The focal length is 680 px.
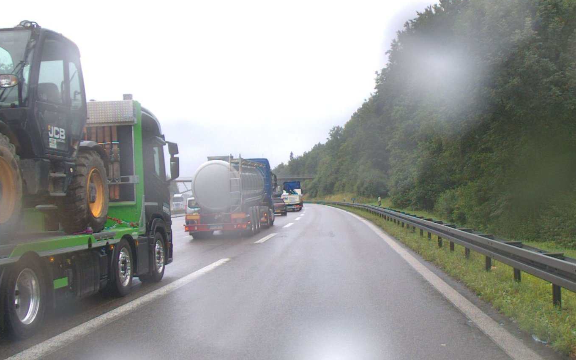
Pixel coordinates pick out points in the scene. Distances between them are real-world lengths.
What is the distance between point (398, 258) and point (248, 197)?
13.3m

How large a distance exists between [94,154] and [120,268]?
182 cm

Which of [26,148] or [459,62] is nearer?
[26,148]

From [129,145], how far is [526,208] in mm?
23207

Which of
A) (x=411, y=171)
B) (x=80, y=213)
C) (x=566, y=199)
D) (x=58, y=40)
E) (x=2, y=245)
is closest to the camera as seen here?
(x=2, y=245)

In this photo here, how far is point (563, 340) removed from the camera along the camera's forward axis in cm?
649

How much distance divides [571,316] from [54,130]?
6522mm

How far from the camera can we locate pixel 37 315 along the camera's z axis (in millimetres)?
6742

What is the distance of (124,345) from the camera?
7.21 m

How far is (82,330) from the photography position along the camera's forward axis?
26.5ft

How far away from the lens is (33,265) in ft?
25.9

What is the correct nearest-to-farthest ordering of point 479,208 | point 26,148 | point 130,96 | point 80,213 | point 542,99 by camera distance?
point 26,148
point 80,213
point 130,96
point 542,99
point 479,208

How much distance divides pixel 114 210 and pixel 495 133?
24109 mm

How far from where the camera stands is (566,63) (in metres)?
26.2

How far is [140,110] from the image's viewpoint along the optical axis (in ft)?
39.1

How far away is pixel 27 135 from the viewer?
8018 millimetres

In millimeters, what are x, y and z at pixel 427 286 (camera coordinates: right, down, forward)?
(2361, 1714, 11421)

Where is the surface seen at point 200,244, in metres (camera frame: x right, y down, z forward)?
(-3.13, 2.19, 24.62)

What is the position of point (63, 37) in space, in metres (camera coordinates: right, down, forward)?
(-2.89, -1.74, 9.03)

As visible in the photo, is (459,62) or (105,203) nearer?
(105,203)

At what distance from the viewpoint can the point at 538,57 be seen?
2612 cm

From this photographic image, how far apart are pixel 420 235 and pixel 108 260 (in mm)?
13322
